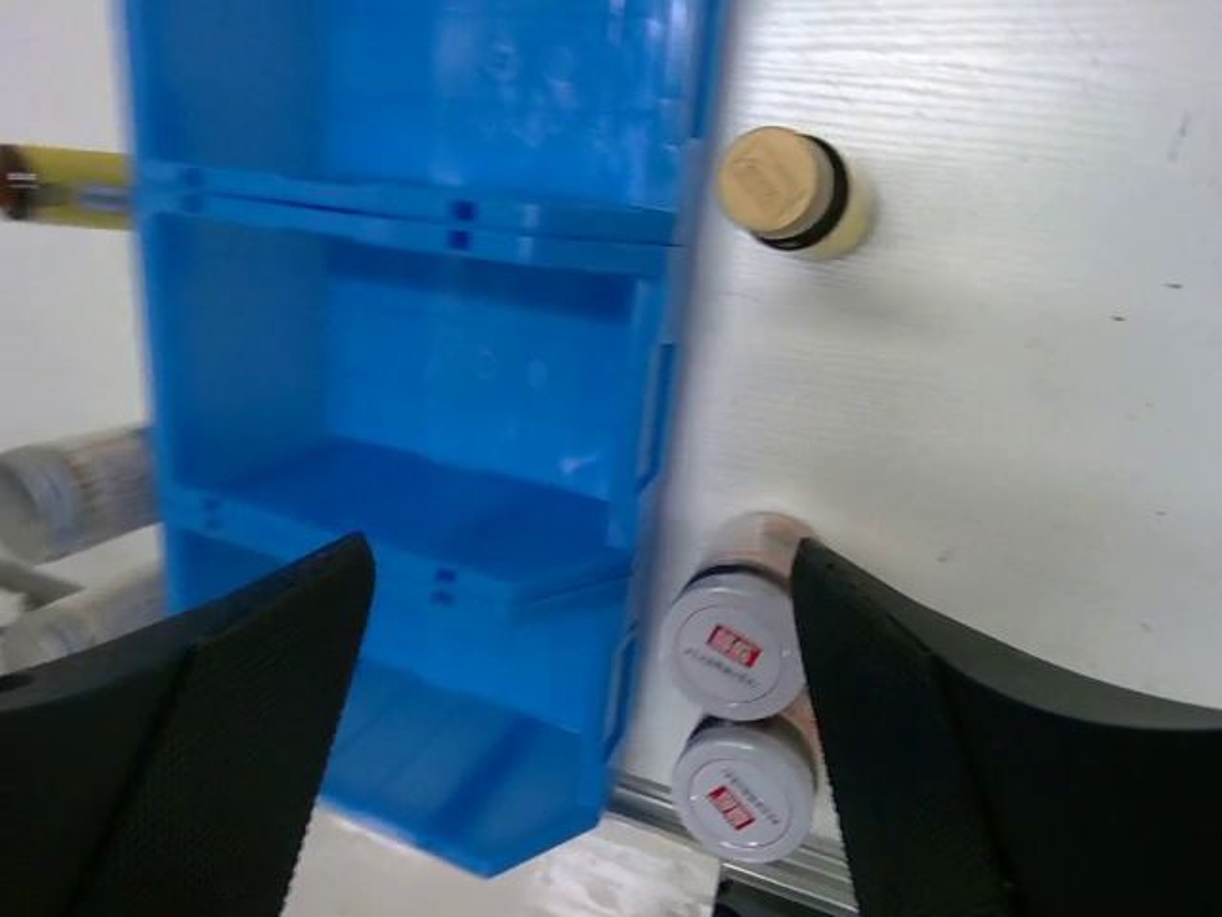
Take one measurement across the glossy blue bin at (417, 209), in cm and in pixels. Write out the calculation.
Actual size ≈ 25.0 cm
Opposite edges: (155, 437), (667, 437)
Apparent size = 667 − 155 = 512 px
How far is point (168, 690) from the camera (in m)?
0.081
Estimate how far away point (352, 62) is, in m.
0.395
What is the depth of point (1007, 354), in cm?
32.4
